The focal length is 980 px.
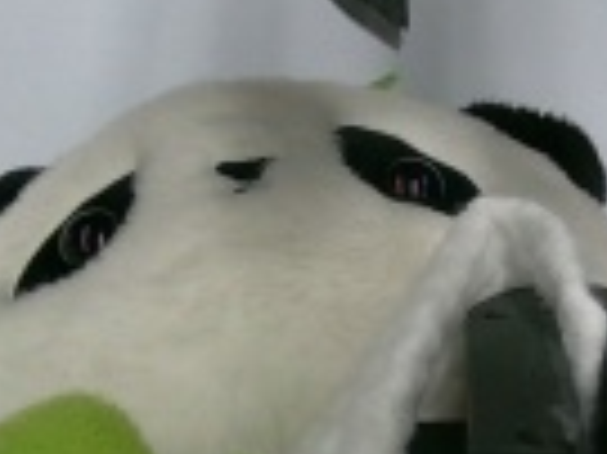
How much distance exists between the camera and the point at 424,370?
9.8cm

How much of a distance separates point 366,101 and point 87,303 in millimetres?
60

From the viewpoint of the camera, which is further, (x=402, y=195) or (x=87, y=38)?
(x=87, y=38)

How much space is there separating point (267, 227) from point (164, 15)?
18.6 centimetres

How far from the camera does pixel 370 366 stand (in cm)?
9.9

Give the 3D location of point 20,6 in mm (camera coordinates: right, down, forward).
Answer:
(-83, -65, 316)

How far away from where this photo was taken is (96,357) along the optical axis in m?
0.132

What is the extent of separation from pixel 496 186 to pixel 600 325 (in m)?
0.068

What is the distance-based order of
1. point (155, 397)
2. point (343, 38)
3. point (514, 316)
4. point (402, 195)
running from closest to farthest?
point (514, 316)
point (155, 397)
point (402, 195)
point (343, 38)

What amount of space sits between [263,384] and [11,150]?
18.5 cm

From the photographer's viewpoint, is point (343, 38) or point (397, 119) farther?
point (343, 38)

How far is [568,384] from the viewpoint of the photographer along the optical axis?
0.088 m

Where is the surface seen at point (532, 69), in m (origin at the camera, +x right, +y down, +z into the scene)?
(0.067, -0.046, 0.278)

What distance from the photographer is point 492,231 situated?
114 millimetres

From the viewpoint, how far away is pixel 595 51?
0.917ft

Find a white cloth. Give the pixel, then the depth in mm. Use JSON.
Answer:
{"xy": [366, 438], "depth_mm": 92}

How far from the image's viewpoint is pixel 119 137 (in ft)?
0.535

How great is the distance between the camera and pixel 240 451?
0.120m
